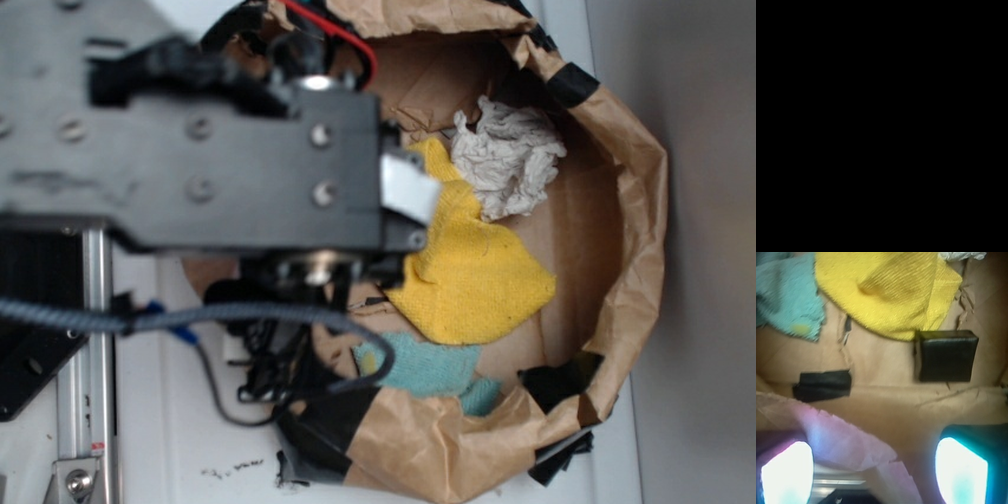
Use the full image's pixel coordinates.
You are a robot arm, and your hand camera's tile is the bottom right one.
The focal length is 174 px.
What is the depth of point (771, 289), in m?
0.12
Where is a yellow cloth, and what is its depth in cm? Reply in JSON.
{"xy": [887, 289], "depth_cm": 11.9}
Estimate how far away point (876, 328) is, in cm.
14.1
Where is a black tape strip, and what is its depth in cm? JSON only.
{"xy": [821, 385], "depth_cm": 15.5}
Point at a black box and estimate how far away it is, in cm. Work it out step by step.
Location: (947, 355)
Endpoints: (914, 356), (974, 355)
Span in the image = sqrt((974 - 914)^2 + (356 - 355)^2) = 60 px
Real span ≈ 4.7 cm
Depth = focal length * real span / span in the image = 174 * 4.7 / 60 = 13.6 cm
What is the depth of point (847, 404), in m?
0.16
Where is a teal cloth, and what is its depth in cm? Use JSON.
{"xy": [783, 299], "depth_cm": 13.6}
